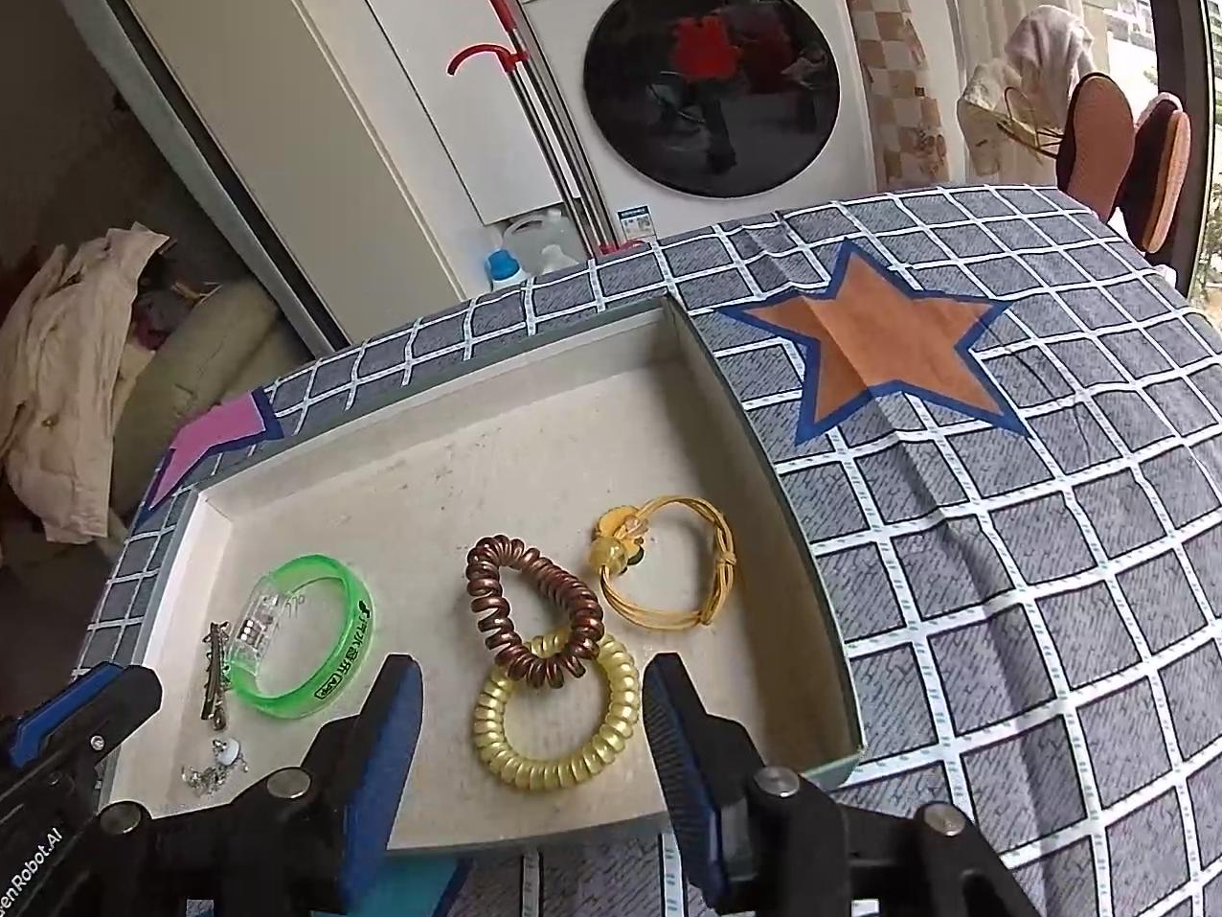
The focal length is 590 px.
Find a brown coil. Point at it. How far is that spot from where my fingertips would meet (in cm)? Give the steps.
Where the fingertips would meet: at (533, 686), depth ~ 12.9 cm
Brown coil: at (494, 554), depth ~ 20.3 cm
Forward = object depth - fingertip depth = 20.3 - 12.9 = 7.4 cm
Right of the fingertips ~ -1.3 cm
Down from the fingertips ~ -2.6 cm
Straight-line distance = sqrt(forward**2 + right**2 + down**2) = sqrt(7.4**2 + (-1.3)**2 + (-2.6)**2) = 8.0 cm
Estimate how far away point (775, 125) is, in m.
0.87
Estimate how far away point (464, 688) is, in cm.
20.3
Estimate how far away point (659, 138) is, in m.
0.94
